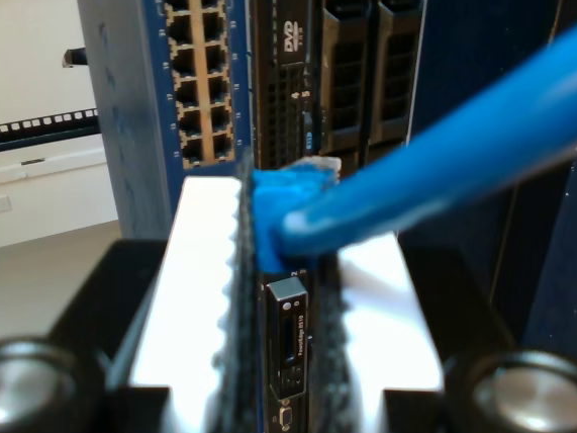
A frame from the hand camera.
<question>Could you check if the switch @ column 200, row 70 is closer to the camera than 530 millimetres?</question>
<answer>Yes.</answer>
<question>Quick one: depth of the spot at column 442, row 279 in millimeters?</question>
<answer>89 millimetres.</answer>
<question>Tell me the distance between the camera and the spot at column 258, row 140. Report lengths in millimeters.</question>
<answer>307 millimetres.</answer>
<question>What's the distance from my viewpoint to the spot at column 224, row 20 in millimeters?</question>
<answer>273 millimetres.</answer>
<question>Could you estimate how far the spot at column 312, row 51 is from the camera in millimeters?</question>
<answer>290 millimetres.</answer>
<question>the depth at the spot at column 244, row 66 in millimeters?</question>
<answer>289 millimetres.</answer>
